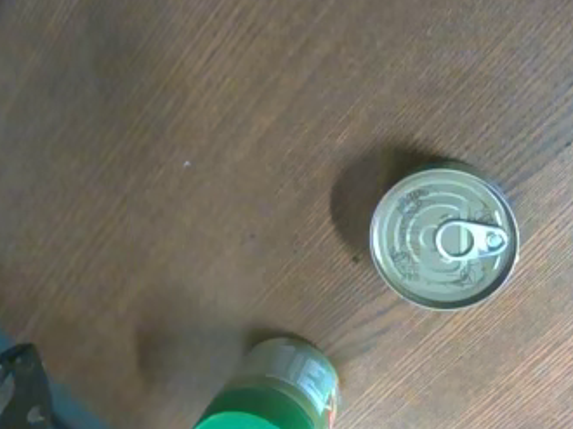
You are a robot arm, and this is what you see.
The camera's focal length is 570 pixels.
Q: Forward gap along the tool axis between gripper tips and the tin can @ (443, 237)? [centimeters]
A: 17.8 centimeters
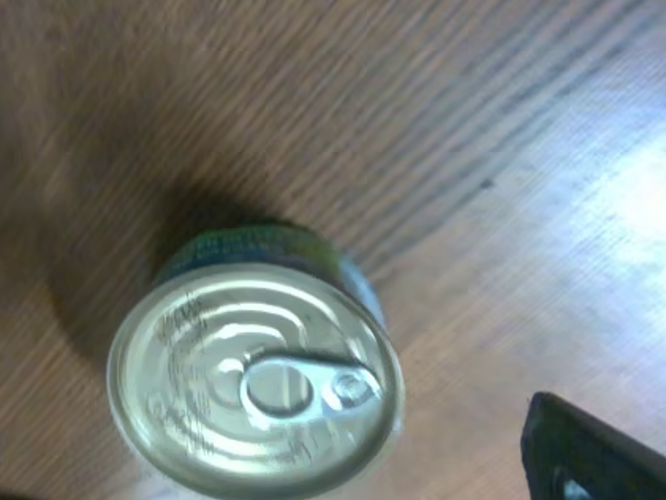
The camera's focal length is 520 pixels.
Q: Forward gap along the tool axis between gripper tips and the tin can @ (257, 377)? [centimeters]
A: 3.3 centimeters
